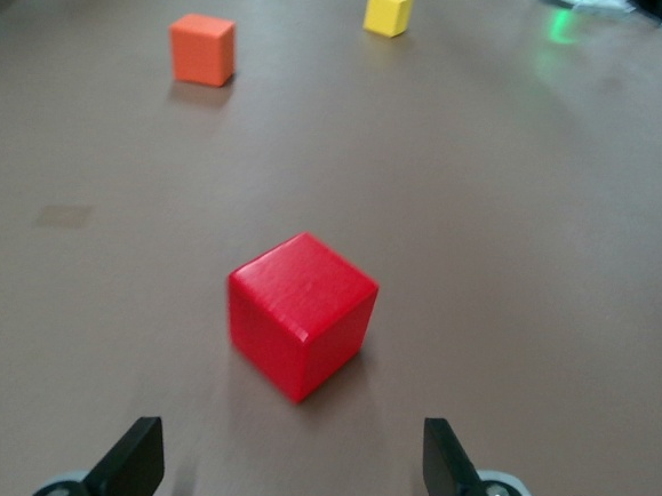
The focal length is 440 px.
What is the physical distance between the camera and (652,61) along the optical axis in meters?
0.79

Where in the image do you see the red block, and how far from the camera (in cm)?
(302, 314), 17.9 cm

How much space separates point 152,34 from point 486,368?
52.6cm

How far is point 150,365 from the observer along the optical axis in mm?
202

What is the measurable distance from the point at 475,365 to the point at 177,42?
383 mm

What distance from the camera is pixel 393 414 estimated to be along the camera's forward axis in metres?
0.20

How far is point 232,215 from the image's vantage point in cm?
29.5

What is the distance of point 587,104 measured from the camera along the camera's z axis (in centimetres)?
57.3

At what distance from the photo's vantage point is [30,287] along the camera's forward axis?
0.22 metres

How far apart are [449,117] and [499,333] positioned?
0.29 metres

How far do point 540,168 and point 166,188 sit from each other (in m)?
0.33

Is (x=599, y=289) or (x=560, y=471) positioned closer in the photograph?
(x=560, y=471)

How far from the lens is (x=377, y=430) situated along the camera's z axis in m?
0.20

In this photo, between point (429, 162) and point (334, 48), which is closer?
point (429, 162)

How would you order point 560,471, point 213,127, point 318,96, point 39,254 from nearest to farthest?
point 560,471 → point 39,254 → point 213,127 → point 318,96

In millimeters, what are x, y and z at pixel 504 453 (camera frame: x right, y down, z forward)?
(78, 92, 197)

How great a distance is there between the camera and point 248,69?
491mm

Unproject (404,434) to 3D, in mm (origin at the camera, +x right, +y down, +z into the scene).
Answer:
(33, 84, 196)
